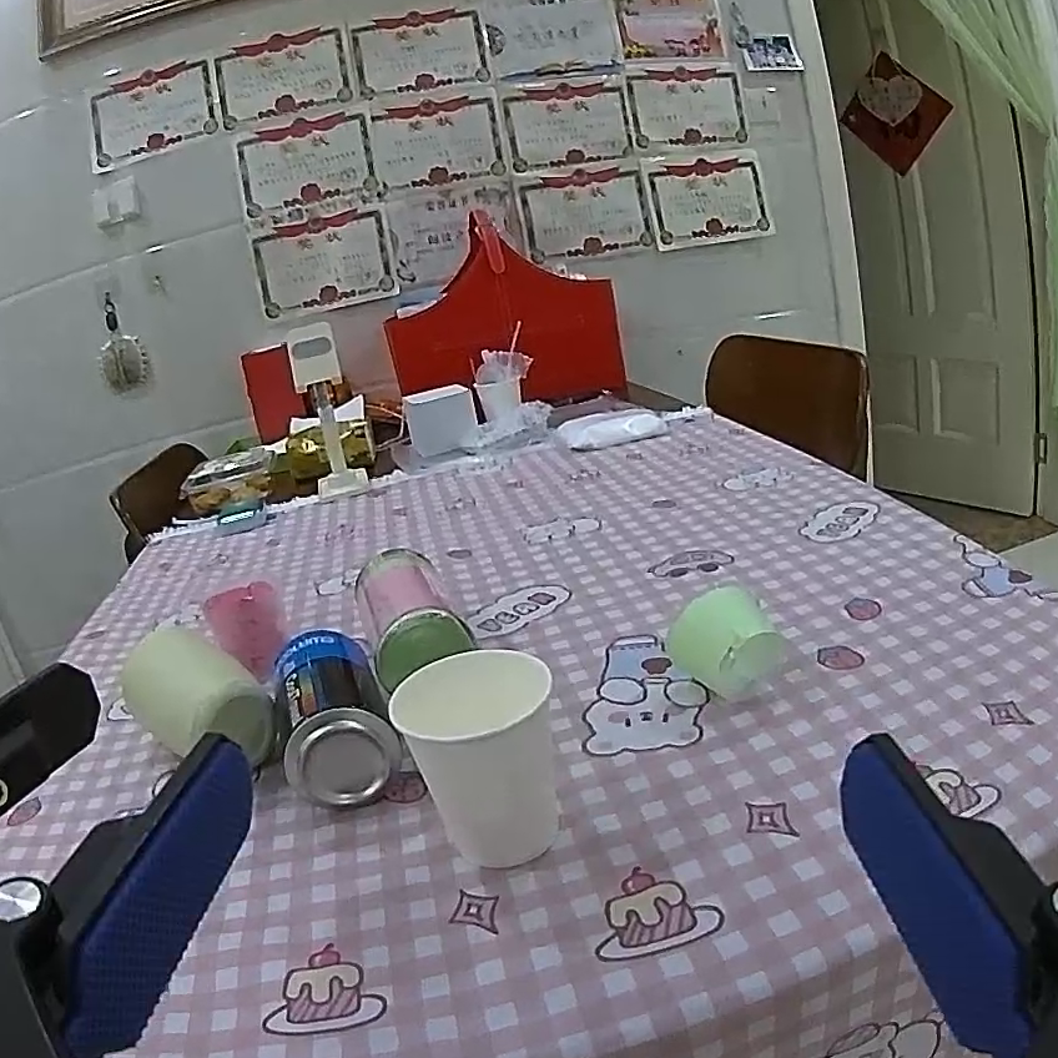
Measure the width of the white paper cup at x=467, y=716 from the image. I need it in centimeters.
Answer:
Around 6.0 centimeters, I'd say.
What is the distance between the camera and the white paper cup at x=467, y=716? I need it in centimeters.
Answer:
Looks like 33.9 centimeters.
